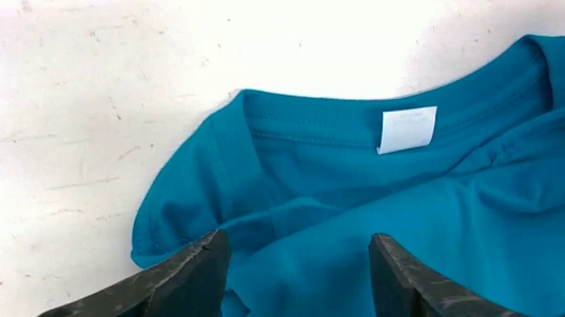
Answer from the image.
Question: Suppose a camera move to centre the teal t-shirt located at column 493, row 202 is too small. Which side of centre will the teal t-shirt located at column 493, row 202 still be on, right or left?
Answer: right

Question: To back away from the teal t-shirt located at column 493, row 202, should the gripper move toward the left or right side of the image?
Answer: left

